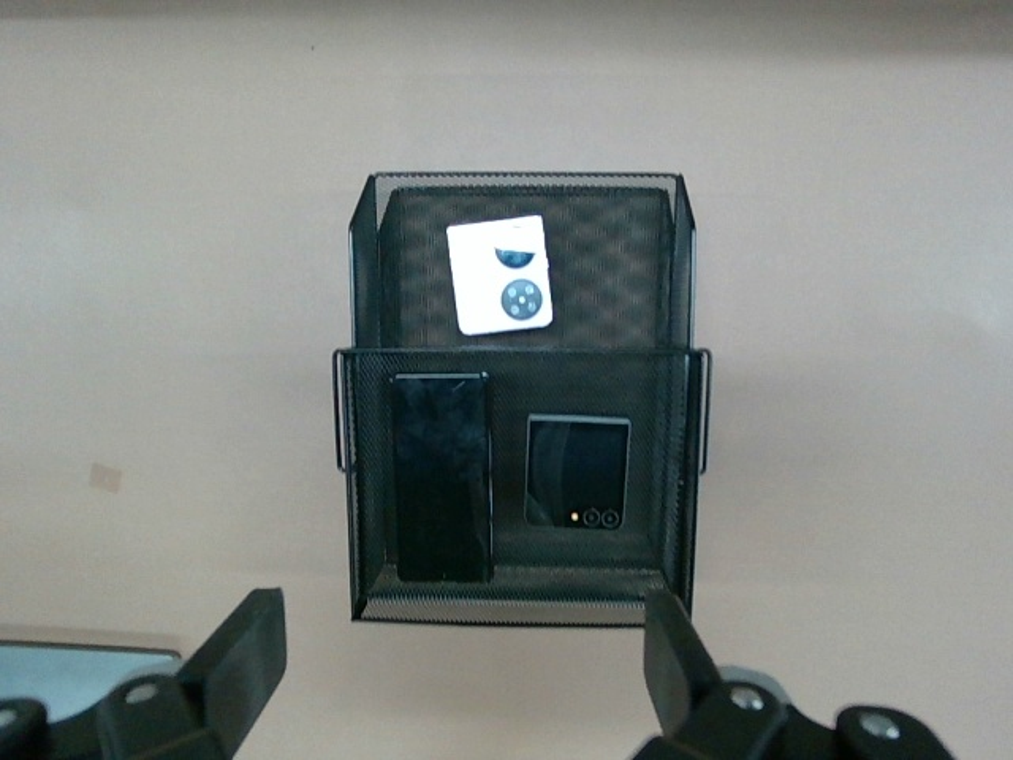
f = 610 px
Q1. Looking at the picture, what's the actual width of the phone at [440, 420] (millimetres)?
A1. 69

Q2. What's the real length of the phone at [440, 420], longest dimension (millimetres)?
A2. 153

